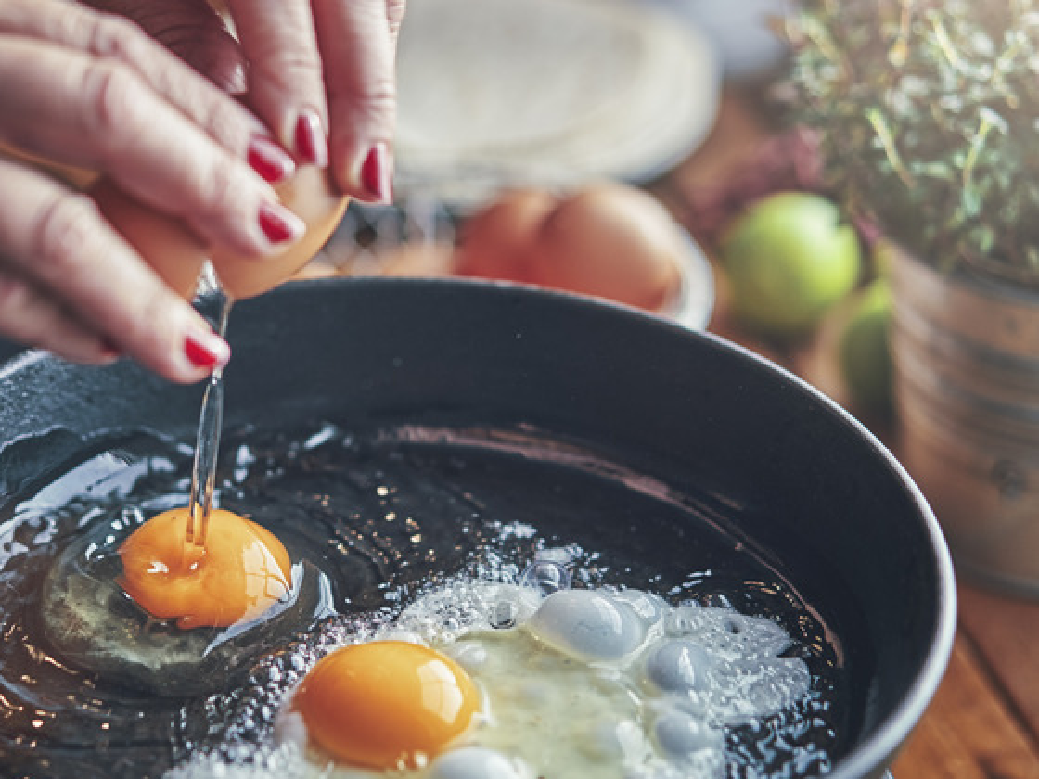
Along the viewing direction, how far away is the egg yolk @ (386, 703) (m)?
~0.435 meters
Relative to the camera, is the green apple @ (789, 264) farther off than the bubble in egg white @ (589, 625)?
yes
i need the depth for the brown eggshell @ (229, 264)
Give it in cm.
~42.3 centimeters
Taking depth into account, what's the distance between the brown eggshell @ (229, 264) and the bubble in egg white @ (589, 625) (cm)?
~11.9 centimeters
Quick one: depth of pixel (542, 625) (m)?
~0.461 meters
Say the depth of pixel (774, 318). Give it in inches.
~29.3 inches
